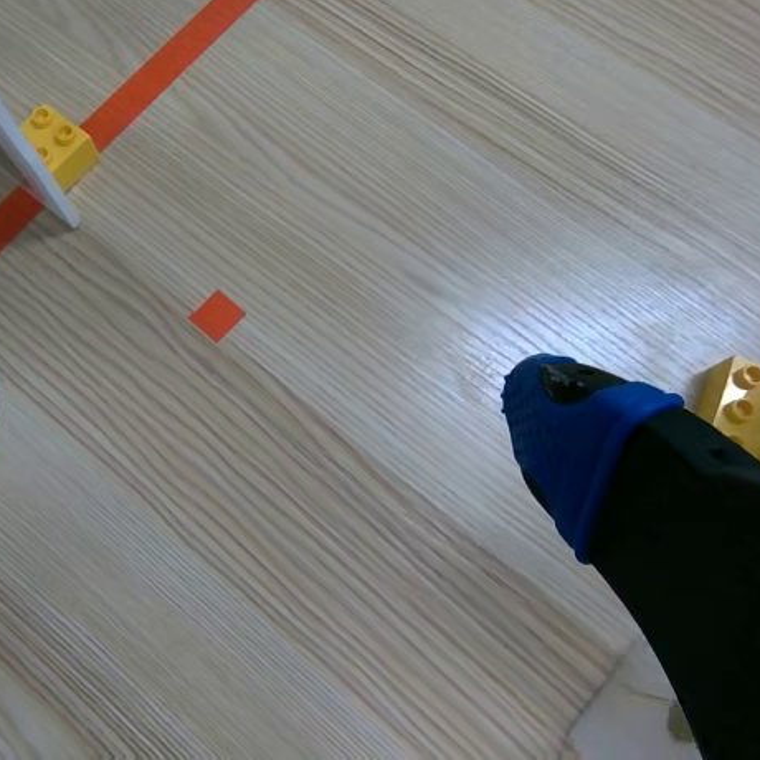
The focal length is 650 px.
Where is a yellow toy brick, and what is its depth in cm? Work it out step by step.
Pixel: (61, 144)
Opposite edges: (37, 108), (83, 174)
Size in the image = √((83 - 37)² + (174 - 108)²) = 80 px
Actual size ≈ 3.8 cm
Depth = focal length × actual size / size in the image = 650 × 3.8 / 80 = 30.9 cm
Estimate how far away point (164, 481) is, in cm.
29.0
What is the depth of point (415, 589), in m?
0.278
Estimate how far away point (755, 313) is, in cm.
30.4
